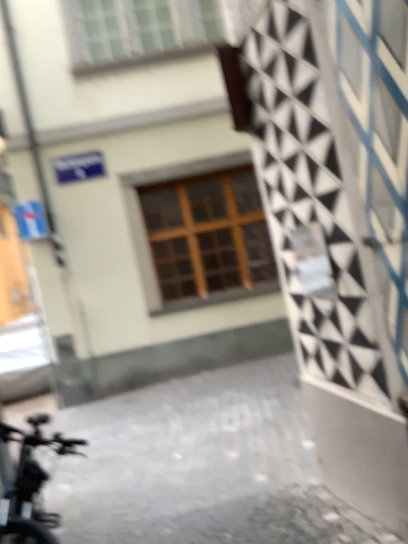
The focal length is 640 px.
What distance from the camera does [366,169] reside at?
8.71 feet

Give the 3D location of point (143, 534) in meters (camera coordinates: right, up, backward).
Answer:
(-0.38, -1.65, -4.03)

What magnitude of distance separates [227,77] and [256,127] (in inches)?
19.3

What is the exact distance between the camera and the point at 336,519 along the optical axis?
3.52 metres

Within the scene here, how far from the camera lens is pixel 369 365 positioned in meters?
3.11

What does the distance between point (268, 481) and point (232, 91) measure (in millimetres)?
2650

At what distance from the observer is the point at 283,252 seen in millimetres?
3980

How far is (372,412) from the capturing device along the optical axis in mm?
3154

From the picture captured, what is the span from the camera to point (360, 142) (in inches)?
104

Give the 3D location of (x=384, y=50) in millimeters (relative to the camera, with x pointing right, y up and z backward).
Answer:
(652, 801, -2305)

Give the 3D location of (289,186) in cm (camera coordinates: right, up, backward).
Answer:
(49, 49, -367)

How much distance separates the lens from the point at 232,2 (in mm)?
3899

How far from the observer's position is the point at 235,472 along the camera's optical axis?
478cm

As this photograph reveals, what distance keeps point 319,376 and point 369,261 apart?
1.15 metres

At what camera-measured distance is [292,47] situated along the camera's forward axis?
10.4 ft
